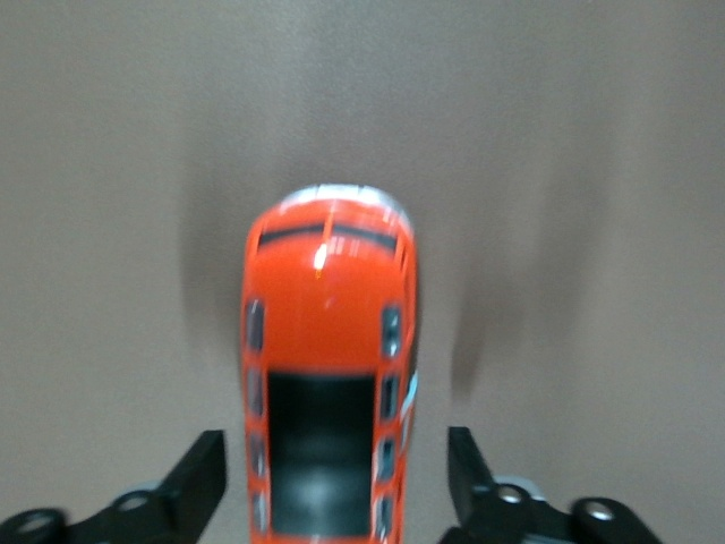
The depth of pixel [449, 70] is 143mm.
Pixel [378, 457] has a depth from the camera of 136mm.
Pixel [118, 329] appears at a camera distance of 163mm.
